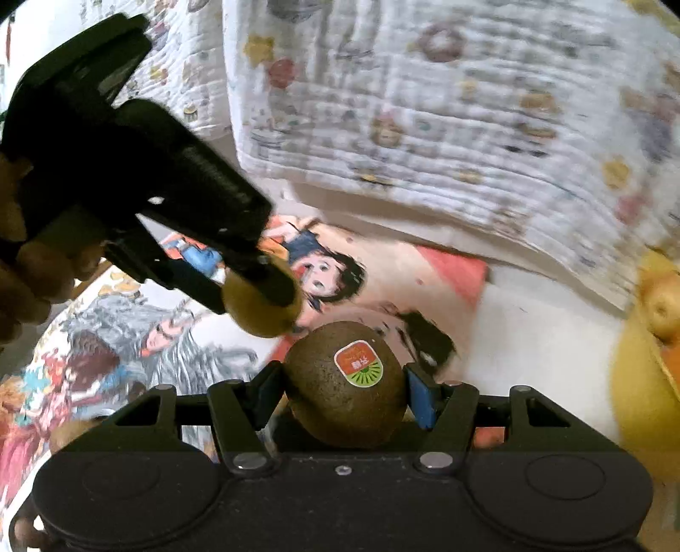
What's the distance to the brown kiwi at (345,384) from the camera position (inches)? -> 4.6 inches
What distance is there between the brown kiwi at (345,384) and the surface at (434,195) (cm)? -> 20.1 centimetres
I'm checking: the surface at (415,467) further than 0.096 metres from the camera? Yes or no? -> no
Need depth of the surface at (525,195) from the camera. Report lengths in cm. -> 21.8 centimetres
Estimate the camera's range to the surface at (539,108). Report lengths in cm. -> 17.0 centimetres
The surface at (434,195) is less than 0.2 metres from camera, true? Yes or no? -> no
